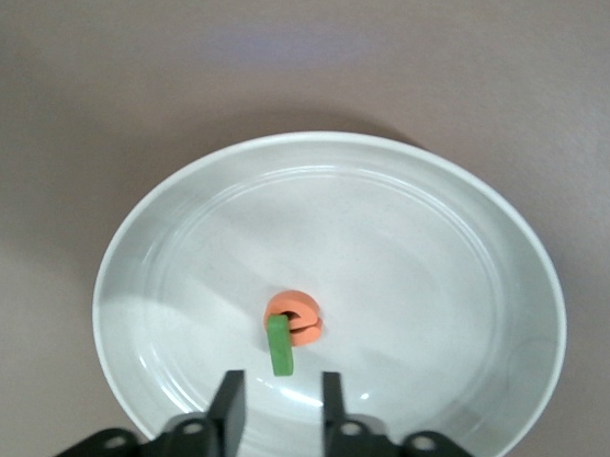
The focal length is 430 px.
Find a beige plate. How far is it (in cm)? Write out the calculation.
Pixel: (486, 265)
Edges: (100, 359), (552, 264)
Apparent size = sqrt((552 - 100)^2 + (359 - 264)^2) = 462 px
Real size: about 19.0 cm
Depth = focal length * real size / apparent size = 430 * 19.0 / 462 = 17.7 cm
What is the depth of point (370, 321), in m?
0.195
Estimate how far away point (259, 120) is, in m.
0.163
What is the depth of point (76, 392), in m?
0.233
